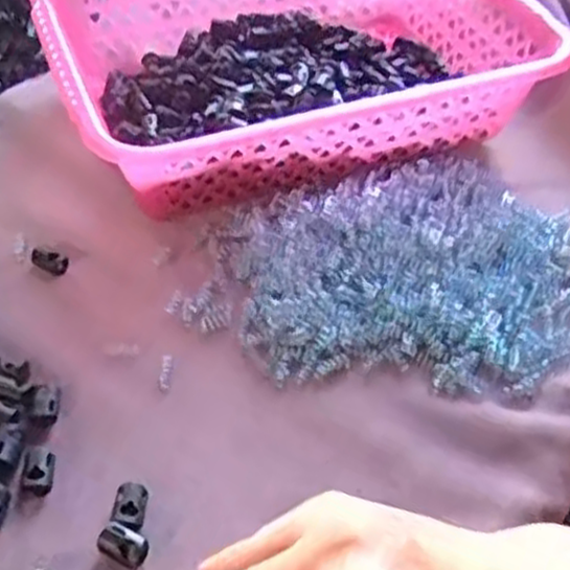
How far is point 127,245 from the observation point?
0.465 m

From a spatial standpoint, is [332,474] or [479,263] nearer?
[332,474]

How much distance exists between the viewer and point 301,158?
1.591 ft

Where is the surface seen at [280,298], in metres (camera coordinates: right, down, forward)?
(-0.002, 0.007, 0.431)

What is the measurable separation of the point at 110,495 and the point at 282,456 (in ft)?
0.264

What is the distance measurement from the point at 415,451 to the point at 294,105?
9.45 inches

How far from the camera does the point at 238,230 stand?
0.479 metres

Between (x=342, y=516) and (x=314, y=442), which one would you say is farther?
(x=314, y=442)

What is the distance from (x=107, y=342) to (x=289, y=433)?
0.108m

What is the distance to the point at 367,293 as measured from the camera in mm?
436

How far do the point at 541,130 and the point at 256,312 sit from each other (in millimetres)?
254

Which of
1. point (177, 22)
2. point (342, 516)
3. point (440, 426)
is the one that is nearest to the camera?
point (342, 516)

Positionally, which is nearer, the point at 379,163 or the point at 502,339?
the point at 502,339

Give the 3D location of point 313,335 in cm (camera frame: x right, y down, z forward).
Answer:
(1.4, 2.6, 42.0)

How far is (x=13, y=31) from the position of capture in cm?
59.2

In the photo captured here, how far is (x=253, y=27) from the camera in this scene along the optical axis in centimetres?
58.8

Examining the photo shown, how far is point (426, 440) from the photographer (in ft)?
1.287

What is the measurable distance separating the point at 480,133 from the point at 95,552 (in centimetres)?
36.5

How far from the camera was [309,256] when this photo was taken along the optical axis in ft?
1.477

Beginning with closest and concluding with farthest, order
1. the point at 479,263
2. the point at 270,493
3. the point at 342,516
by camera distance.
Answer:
the point at 342,516 → the point at 270,493 → the point at 479,263

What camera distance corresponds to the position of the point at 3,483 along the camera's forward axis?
1.149 feet

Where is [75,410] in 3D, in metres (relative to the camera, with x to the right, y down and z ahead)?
(-0.101, 0.061, 0.388)

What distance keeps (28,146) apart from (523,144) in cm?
33.1
